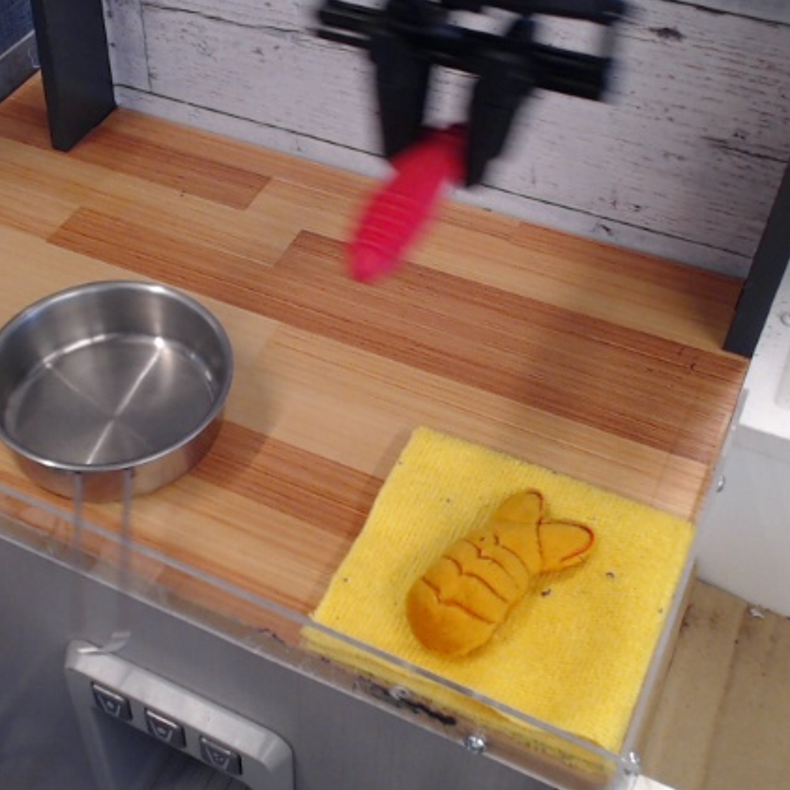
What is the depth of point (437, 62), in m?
0.369
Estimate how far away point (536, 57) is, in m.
0.353
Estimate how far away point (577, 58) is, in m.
0.352
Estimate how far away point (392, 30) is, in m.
0.360
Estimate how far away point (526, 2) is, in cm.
34.0
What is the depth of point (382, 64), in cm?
36.7
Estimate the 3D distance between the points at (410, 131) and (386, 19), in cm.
4.0
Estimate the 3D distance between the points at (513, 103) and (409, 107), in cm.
3.6
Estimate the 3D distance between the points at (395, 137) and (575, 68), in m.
0.063
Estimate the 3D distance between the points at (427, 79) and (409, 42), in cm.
2.9
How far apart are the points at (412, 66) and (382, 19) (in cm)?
1.8
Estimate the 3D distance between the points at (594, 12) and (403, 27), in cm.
5.9
